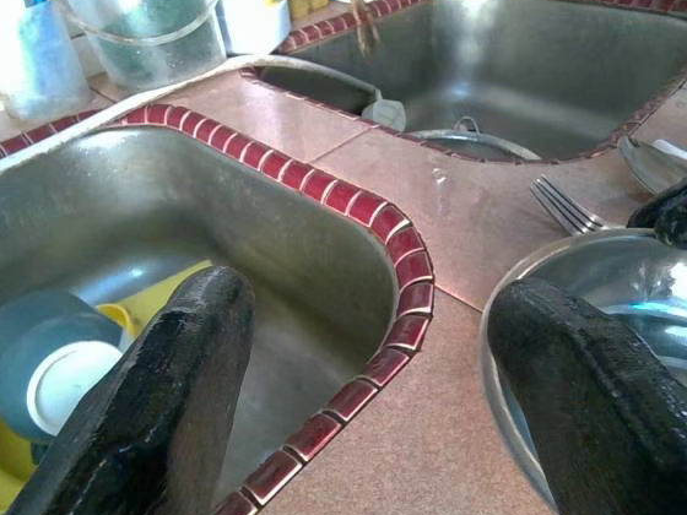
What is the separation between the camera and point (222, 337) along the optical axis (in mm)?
79

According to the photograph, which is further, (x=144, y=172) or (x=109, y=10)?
(x=144, y=172)

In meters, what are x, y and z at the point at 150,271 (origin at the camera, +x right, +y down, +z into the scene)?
(-0.180, 0.013, 0.455)

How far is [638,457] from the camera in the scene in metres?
0.061

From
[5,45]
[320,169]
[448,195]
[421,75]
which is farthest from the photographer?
[421,75]

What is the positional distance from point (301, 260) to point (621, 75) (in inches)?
18.78

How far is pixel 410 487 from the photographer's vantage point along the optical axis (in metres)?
0.160

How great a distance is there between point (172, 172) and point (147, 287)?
4.40 inches

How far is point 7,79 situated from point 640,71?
630mm

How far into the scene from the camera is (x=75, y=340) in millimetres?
273

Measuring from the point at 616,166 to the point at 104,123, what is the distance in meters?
0.366

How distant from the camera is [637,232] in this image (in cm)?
19.0

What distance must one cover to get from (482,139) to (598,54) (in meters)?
0.199

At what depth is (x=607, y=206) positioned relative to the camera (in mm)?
263

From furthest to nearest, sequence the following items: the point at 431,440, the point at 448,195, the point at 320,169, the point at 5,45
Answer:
the point at 5,45 > the point at 320,169 > the point at 448,195 > the point at 431,440

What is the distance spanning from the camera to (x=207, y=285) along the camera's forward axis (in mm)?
90

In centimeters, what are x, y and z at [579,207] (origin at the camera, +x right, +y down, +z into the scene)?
(12.1, -2.6, 25.2)

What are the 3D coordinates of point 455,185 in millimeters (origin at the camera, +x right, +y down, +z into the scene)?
(65, -42, 287)

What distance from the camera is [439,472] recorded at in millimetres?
163

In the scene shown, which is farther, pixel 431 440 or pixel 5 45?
pixel 5 45

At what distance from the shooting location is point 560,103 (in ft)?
2.107

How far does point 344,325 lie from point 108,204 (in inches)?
9.04

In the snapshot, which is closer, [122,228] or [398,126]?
[122,228]
